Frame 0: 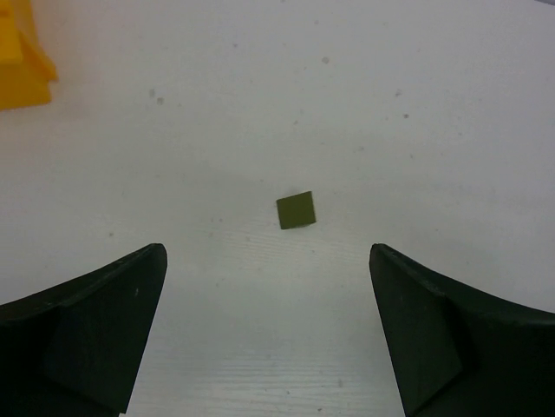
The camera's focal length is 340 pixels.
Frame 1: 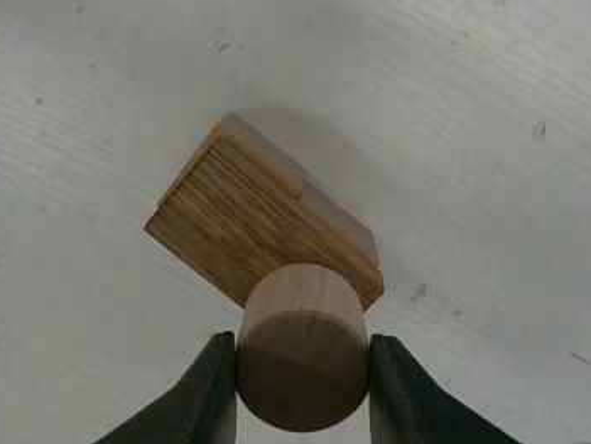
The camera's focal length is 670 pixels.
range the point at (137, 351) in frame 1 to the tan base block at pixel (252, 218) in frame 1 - 0.086 meters
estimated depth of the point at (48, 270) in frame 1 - 0.223 meters
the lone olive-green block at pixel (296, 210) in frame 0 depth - 0.314 meters
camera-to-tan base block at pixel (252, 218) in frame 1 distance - 0.170 meters
